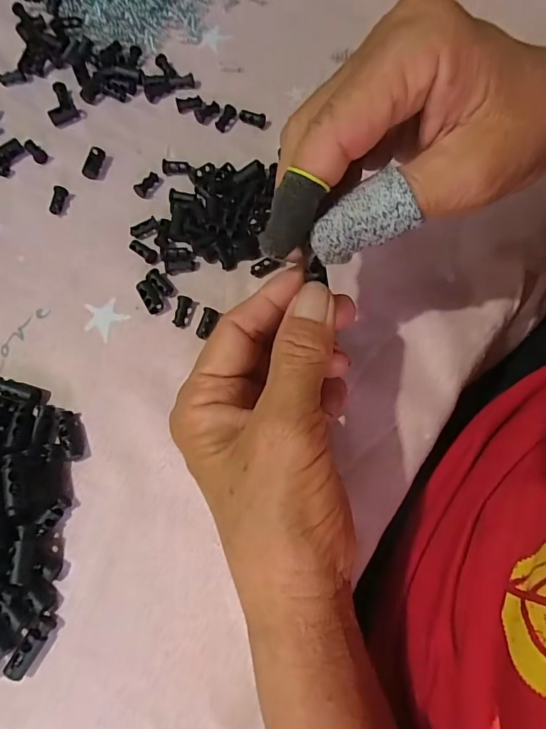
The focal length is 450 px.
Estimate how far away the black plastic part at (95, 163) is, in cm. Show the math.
Edges: (100, 148), (87, 178)
Physical size ≈ 2.1 cm
Size in the image = √((100 - 87)² + (178 - 148)²) = 33 px
Distance from the camera = focal length · physical size / size in the image = 450 · 2.1 / 33 = 28.6 cm
